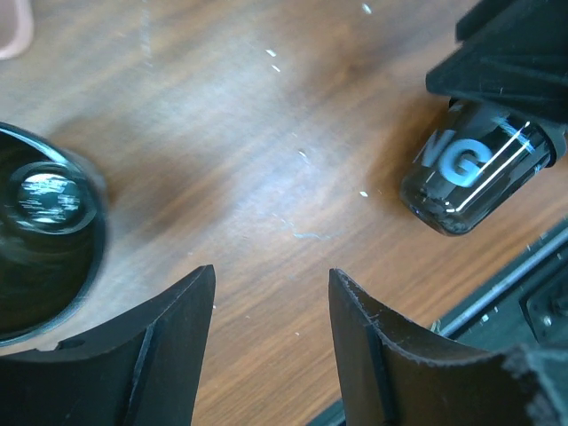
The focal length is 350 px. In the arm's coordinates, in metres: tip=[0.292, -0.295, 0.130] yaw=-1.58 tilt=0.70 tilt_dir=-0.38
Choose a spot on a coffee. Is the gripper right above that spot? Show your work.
Coffee: pixel (471, 173)
Going straight down, the gripper lands at: (230, 219)
Offset right in the image ≈ 0.159 m
Offset up in the image ≈ 0.036 m
Image right, in the arm's axes = (cos(yaw), sin(yaw)) = (cos(-1.58), sin(-1.58)) = (-0.009, -1.000)
Image up, in the arm's axes = (-sin(yaw), cos(yaw)) = (1.000, -0.009)
Move = offset right × image right + offset up × image up = 0.159 × (-0.009, -1.000) + 0.036 × (1.000, -0.009) = (0.035, -0.159) m
Target = tip + move = (0.292, -0.295) + (0.035, -0.159) = (0.327, -0.454) m
Distance to move = √(0.035² + (-0.159)²) = 0.163 m
Lined up (within 0.02 m)? 0.163 ≥ 0.02, so no
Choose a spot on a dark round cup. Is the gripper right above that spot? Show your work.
Dark round cup: pixel (45, 248)
Going straight down, the gripper lands at: (230, 219)
Offset right in the image ≈ -0.116 m
Offset up in the image ≈ -0.009 m
Image right, in the arm's axes = (cos(yaw), sin(yaw)) = (cos(-1.58), sin(-1.58)) = (-0.009, -1.000)
Image up, in the arm's axes = (-sin(yaw), cos(yaw)) = (1.000, -0.009)
Move = offset right × image right + offset up × image up = -0.116 × (-0.009, -1.000) + (-0.009) × (1.000, -0.009) = (-0.008, 0.116) m
Target = tip + move = (0.292, -0.295) + (-0.008, 0.116) = (0.284, -0.179) m
Distance to move = √((-0.008)² + 0.116²) = 0.116 m
Lined up (within 0.02 m)? 0.116 ≥ 0.02, so no
